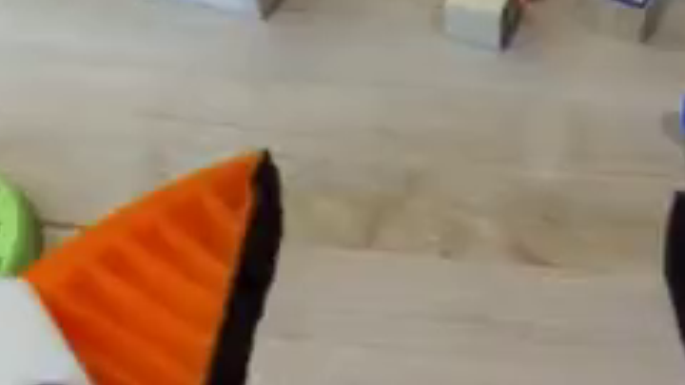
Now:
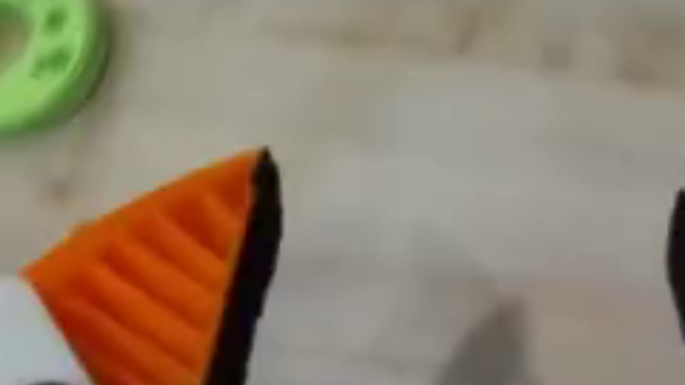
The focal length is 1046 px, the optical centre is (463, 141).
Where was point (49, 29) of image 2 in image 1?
out of view
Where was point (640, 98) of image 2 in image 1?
[534, 273]
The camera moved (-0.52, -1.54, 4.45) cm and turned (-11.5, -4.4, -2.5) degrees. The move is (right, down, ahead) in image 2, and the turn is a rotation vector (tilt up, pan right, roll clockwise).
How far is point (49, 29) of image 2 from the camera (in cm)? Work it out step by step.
Same point in image 1: out of view, so can't triangulate
Depth by eye ≈ 44.7 cm
